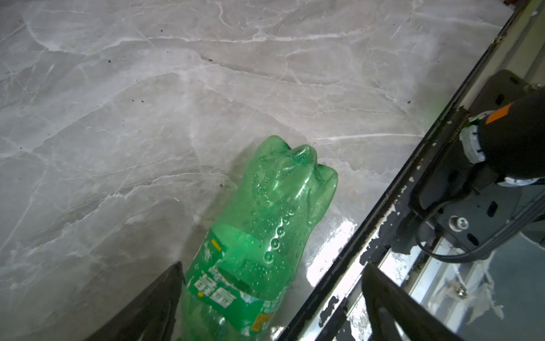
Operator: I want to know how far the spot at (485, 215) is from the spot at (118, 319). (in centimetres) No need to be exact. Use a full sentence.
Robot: Taking depth into account, the spot at (485, 215) and the spot at (118, 319) are 26 centimetres apart.
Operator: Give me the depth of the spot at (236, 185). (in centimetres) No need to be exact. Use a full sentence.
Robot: The range from the camera to the spot at (236, 185) is 17 centimetres.
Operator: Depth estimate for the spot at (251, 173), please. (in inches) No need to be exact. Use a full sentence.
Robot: The distance from the camera to the spot at (251, 173) is 5 inches.
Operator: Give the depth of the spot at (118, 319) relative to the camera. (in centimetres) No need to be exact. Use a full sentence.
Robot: Measured from the camera, the spot at (118, 319) is 6 centimetres away.
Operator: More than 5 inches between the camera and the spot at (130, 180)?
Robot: yes
